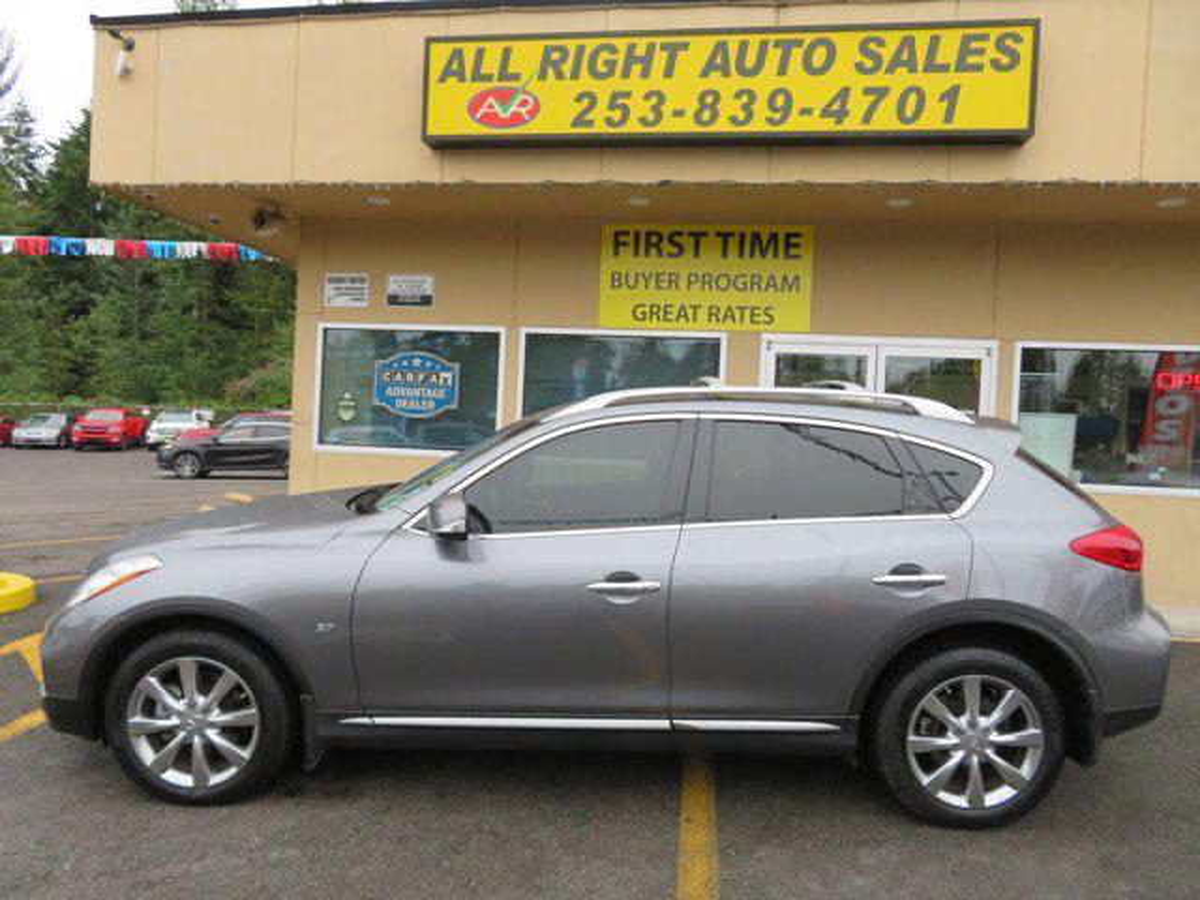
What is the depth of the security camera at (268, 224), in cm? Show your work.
Opposite edges: (250, 222), (285, 222)
Actual span ≈ 33.1 cm
Span in the image = 285 - 250 = 35 px
Focal length ≈ 880 px
Depth = focal length · actual span / span in the image = 880 · 33.1 / 35 = 832.2 cm
